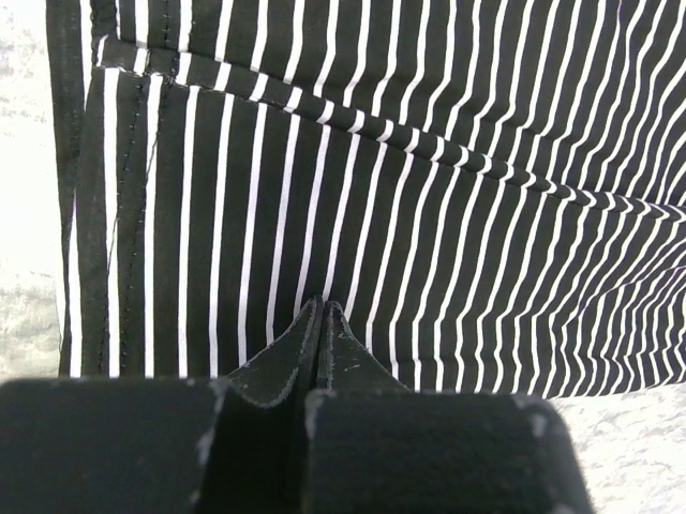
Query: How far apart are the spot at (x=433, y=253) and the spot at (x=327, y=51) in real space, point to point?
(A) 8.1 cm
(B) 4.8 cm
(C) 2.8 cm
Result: (A) 8.1 cm
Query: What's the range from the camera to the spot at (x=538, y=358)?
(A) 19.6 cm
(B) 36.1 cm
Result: (A) 19.6 cm
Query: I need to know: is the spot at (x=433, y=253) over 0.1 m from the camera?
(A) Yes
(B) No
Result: (A) Yes
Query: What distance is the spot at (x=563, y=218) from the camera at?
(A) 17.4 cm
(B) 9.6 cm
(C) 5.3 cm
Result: (A) 17.4 cm
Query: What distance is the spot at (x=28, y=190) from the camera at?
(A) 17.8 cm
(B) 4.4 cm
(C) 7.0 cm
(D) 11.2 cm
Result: (D) 11.2 cm
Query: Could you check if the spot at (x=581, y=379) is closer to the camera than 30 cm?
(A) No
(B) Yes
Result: (B) Yes
